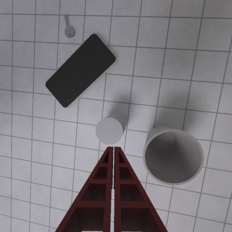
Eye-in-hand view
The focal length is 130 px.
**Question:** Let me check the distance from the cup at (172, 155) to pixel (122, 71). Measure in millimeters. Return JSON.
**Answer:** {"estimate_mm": 180}

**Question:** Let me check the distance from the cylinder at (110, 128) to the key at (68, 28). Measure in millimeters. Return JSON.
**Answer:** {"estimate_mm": 216}

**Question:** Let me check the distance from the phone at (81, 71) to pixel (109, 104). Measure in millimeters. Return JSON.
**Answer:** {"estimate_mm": 85}

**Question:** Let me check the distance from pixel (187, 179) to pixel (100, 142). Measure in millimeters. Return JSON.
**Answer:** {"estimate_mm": 165}

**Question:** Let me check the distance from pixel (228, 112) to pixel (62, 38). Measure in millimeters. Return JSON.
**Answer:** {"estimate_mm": 344}

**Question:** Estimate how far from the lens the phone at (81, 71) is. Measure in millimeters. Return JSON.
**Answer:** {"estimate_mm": 259}

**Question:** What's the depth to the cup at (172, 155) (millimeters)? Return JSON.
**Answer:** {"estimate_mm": 236}

